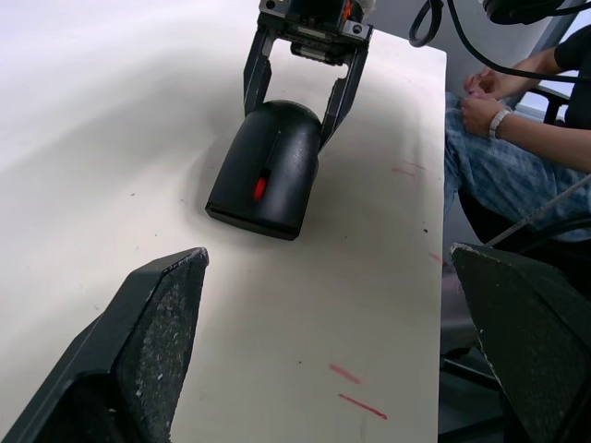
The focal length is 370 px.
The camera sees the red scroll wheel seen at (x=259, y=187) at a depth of 0.214 m.
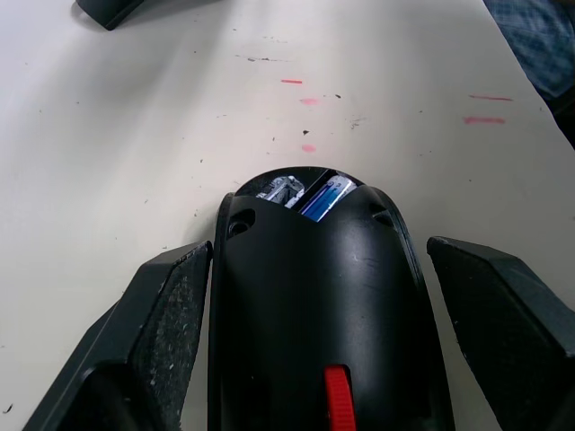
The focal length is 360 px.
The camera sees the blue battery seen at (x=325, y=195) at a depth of 0.118 m.
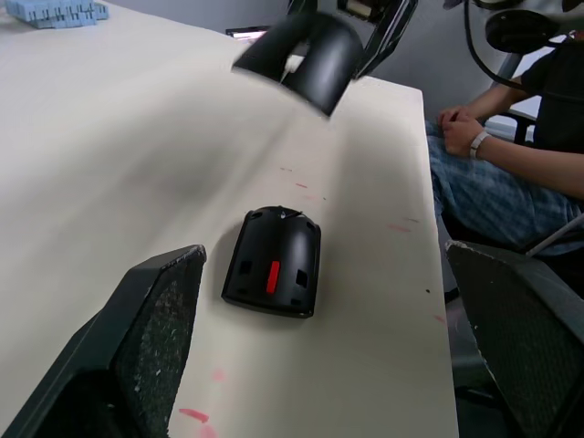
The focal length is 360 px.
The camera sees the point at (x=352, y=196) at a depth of 0.347 m.
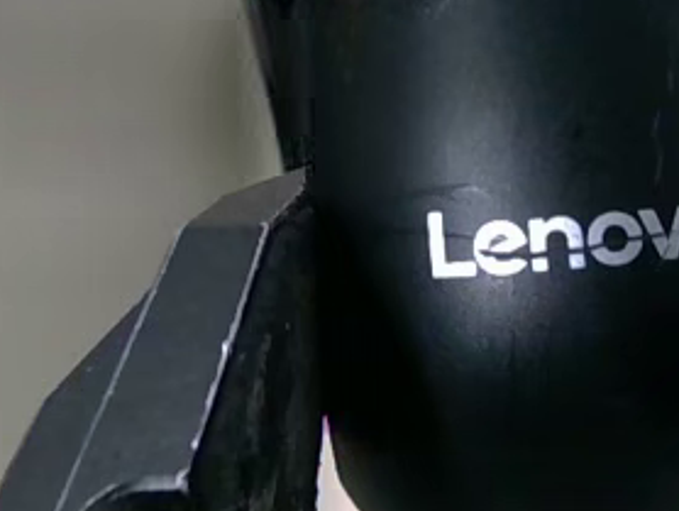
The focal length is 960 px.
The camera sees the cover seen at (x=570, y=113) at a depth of 0.078 m.
